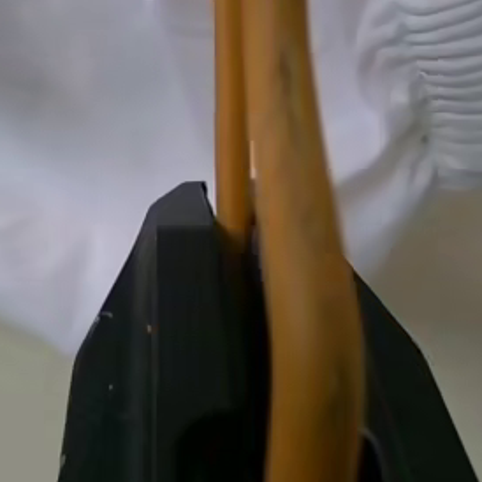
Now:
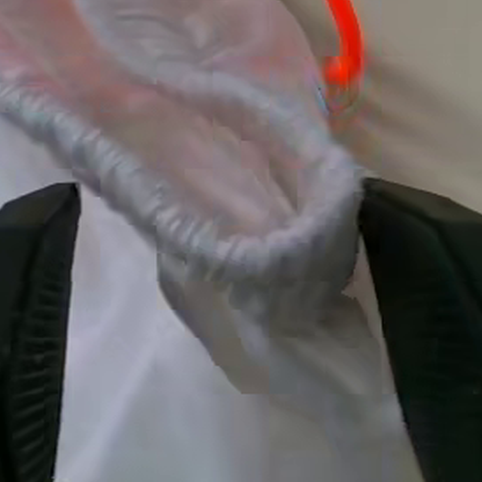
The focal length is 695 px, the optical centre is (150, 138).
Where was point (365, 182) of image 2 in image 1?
on the gripper
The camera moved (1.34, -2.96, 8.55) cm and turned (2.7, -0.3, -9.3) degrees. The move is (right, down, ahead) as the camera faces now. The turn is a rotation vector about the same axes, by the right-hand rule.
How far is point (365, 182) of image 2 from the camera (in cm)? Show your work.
Same point in image 1: it moves with the camera, so can't triangulate
Depth by eye ≈ 8.4 cm
